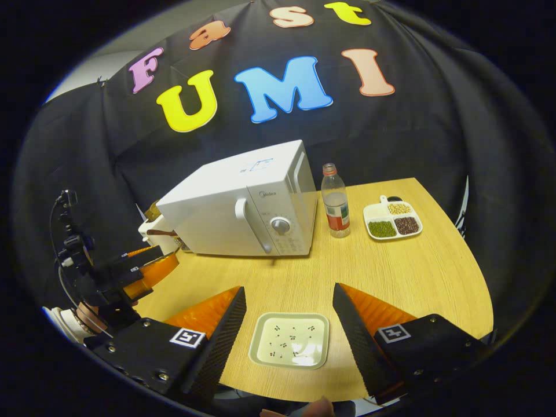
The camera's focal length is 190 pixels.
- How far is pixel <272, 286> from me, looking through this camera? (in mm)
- ~414 mm
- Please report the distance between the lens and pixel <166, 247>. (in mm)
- ~655 mm
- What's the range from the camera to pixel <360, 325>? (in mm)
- ~77 mm
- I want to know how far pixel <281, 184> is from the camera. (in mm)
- ~344 mm
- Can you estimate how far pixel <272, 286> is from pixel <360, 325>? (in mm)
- ~370 mm
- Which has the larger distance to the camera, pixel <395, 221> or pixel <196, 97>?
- pixel <196, 97>
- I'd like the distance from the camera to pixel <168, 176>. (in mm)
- ~851 mm
